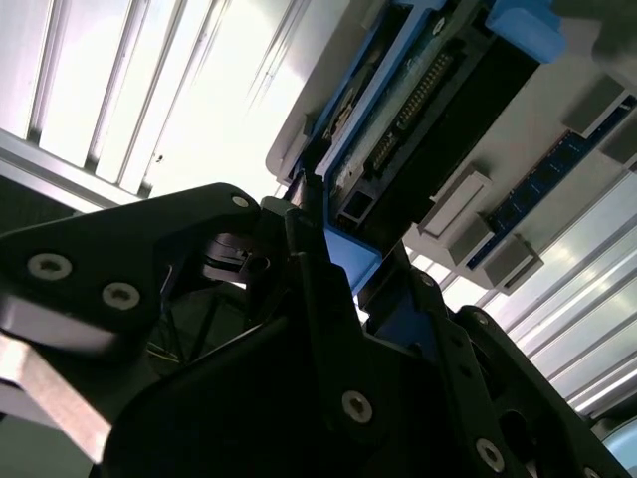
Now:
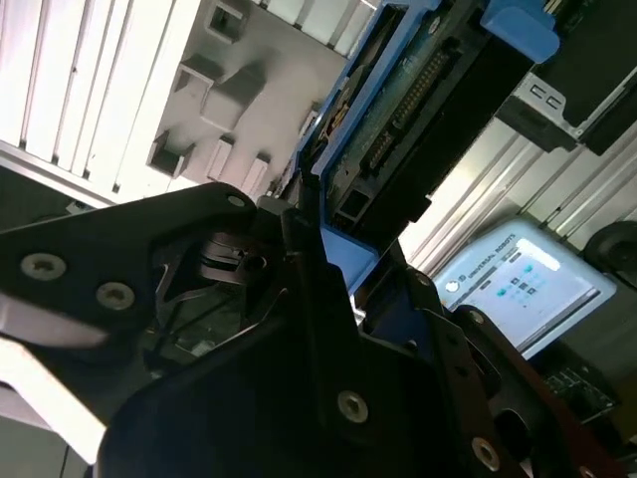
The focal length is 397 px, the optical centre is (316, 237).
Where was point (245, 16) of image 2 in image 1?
out of view
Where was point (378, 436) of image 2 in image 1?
on the gripper
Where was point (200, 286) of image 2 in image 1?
on the gripper
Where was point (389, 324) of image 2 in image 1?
on the gripper
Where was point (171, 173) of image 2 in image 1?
hidden
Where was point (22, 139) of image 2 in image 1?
[32, 128]
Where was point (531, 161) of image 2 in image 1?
out of view
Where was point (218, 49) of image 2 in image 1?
out of view
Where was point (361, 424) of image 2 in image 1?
on the gripper
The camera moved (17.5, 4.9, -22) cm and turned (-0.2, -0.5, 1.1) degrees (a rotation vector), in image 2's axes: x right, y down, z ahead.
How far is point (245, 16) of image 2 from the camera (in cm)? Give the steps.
Same point in image 1: out of view, so can't triangulate
Depth ≈ 38.2 cm
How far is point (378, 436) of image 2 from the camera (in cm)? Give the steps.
Same point in image 1: it moves with the camera, so can't triangulate
Depth ≈ 6.1 cm
